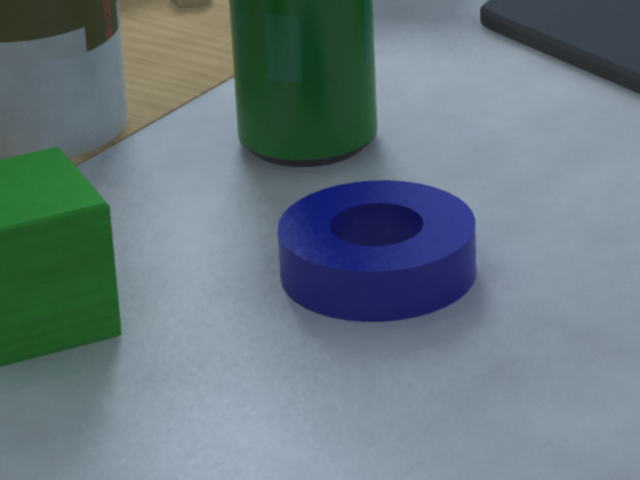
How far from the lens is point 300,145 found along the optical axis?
0.923 metres

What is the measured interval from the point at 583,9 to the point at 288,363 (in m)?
0.290

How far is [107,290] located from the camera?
2.673 feet

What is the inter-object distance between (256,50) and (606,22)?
0.584 ft

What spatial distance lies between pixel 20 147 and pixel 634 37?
0.252 meters

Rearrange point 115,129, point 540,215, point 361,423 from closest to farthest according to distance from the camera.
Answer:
point 361,423, point 540,215, point 115,129

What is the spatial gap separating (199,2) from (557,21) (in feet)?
0.516

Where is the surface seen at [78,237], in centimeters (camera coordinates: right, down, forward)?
(-7.8, -0.1, 80.2)

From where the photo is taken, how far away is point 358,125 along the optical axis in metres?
0.928

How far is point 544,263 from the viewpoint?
0.857 metres

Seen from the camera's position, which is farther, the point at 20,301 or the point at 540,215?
the point at 540,215

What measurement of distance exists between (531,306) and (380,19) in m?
0.255

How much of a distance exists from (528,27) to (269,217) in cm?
17.8

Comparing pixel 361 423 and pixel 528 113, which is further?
pixel 528 113

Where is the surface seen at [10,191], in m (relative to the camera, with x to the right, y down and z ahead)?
(-0.101, -0.016, 0.812)

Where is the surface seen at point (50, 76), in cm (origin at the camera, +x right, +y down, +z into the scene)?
(-10.0, -6.1, 92.8)

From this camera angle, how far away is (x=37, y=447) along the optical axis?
30.18 inches

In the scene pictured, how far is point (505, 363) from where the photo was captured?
799 millimetres

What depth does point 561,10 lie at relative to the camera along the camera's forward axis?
40.64 inches

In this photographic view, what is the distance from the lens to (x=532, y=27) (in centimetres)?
101.8

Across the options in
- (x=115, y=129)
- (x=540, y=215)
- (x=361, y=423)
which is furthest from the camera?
(x=115, y=129)

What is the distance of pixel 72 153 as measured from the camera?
94.6 centimetres
